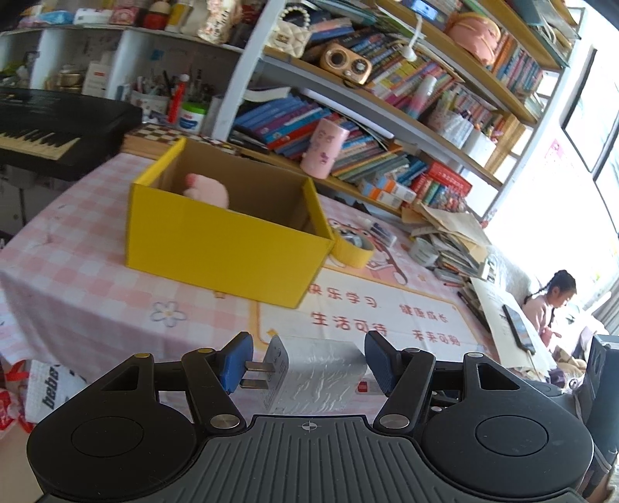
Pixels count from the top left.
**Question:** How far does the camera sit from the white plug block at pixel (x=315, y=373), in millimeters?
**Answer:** About 126 millimeters.

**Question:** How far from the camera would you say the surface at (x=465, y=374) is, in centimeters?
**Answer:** About 7.8 centimeters.

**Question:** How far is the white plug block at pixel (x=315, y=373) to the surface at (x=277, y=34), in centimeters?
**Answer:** About 76.4 centimeters.

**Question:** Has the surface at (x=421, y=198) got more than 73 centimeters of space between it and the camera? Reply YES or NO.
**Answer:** YES.

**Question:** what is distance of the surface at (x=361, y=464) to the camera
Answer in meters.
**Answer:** About 0.046 meters.

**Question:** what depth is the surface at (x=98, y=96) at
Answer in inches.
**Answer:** About 23.5 inches.

